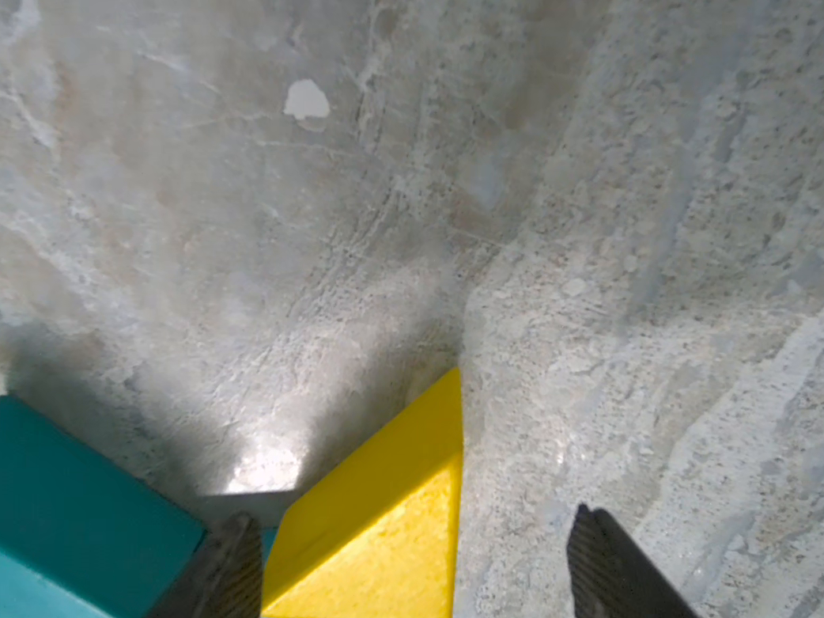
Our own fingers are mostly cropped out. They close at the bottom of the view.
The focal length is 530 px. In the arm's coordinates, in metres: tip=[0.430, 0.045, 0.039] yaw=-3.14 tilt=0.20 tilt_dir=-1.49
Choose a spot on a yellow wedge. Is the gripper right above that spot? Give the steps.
Yellow wedge: pixel (374, 550)
Spot straight below the gripper: (409, 560)
Gap right in the image ≈ -0.006 m
Gap up in the image ≈ 0.002 m
Image right, in the arm's axes = (cos(yaw), sin(yaw)) = (cos(-3.14), sin(-3.14)) = (-1.000, -0.002)
Image up, in the arm's axes = (-sin(yaw), cos(yaw)) = (0.002, -1.000)
Move = gap right × image right + gap up × image up = -0.006 × (-1.000, -0.002) + 0.002 × (0.002, -1.000) = (0.006, -0.002) m
Goal = tip + move = (0.430, 0.045) + (0.006, -0.002) = (0.436, 0.043) m
Distance to move = √(0.006² + (-0.002)²) = 0.006 m
Lined up (within 0.02 m)? 0.006 < 0.02, so yes
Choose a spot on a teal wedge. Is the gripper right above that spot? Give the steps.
Teal wedge: pixel (28, 508)
Spot straight below the gripper: (409, 560)
Gap right in the image ≈ -0.078 m
Gap up in the image ≈ 0.003 m
Image right, in the arm's axes = (cos(yaw), sin(yaw)) = (cos(-3.14), sin(-3.14)) = (-1.000, -0.002)
Image up, in the arm's axes = (-sin(yaw), cos(yaw)) = (0.002, -1.000)
Move = gap right × image right + gap up × image up = -0.078 × (-1.000, -0.002) + 0.003 × (0.002, -1.000) = (0.078, -0.003) m
Goal = tip + move = (0.430, 0.045) + (0.078, -0.003) = (0.508, 0.042) m
Distance to move = √(0.078² + (-0.003)²) = 0.078 m
Lined up (within 0.02 m)? 0.078 ≥ 0.02, so no
